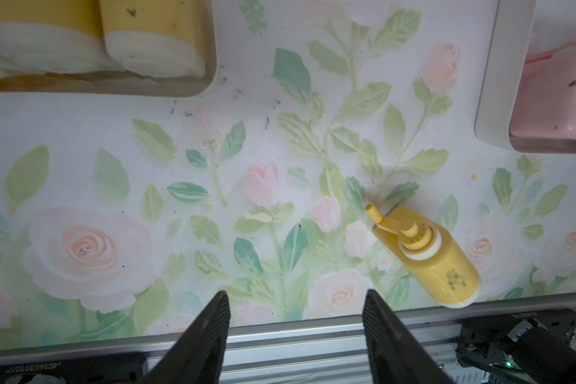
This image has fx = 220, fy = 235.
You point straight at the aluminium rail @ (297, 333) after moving 0.2cm left and 19.8cm down.
